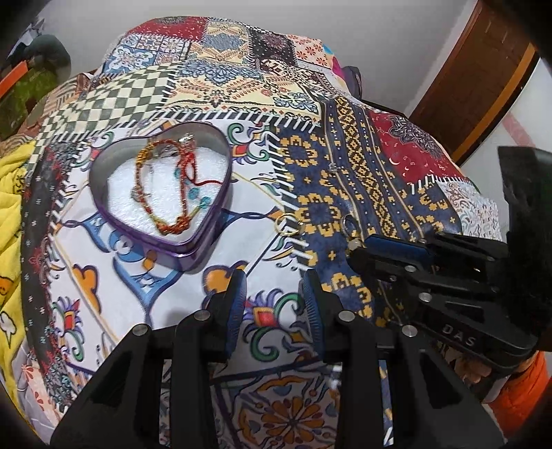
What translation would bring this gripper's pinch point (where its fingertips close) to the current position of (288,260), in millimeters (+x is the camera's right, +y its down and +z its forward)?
(8, -10, 7)

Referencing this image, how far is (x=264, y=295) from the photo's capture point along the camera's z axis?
0.394ft

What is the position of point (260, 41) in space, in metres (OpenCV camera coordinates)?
(-0.048, -0.535, 0.457)

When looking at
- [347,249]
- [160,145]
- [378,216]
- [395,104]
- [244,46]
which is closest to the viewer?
[160,145]

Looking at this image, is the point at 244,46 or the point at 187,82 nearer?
the point at 187,82

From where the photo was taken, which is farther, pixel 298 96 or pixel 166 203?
pixel 298 96

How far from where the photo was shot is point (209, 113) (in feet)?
0.568

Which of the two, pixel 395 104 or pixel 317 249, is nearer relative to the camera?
pixel 317 249

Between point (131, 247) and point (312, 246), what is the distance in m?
0.123

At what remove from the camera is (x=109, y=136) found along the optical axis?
14.0 cm

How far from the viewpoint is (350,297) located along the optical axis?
0.134 meters

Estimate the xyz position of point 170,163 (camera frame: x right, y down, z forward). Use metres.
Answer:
(-0.071, -0.039, 0.125)

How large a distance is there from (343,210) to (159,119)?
18.5 centimetres

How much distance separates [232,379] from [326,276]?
9.0 cm

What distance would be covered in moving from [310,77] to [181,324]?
62.2 centimetres

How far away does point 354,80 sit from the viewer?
1.189m

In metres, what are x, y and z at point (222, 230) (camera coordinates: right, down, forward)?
(-0.036, 0.005, 0.136)

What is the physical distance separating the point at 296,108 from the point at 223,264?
0.173 metres

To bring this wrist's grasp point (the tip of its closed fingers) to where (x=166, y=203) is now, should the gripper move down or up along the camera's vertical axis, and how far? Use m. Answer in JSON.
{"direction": "up", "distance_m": 0.045}

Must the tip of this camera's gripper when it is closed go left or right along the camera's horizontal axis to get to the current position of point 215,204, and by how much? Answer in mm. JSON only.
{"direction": "left", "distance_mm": 33}

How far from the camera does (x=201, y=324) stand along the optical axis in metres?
0.073

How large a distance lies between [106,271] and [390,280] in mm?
178

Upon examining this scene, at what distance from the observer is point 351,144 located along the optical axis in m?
0.224

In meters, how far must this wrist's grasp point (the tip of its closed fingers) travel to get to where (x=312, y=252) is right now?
0.033

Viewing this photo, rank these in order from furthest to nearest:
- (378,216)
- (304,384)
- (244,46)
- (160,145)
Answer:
(244,46), (378,216), (160,145), (304,384)

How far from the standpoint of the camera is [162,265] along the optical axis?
0.112 meters

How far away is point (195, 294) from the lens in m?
0.109
